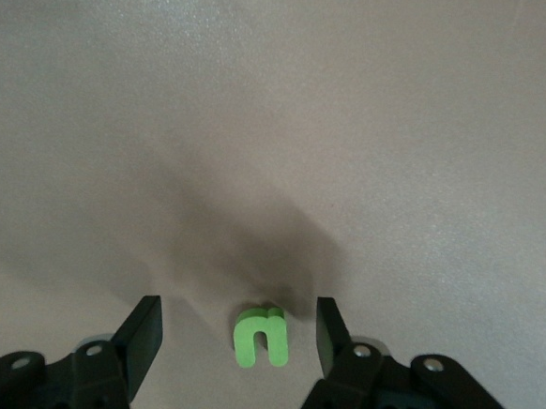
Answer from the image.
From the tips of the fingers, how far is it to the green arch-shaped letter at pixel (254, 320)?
1.2 centimetres
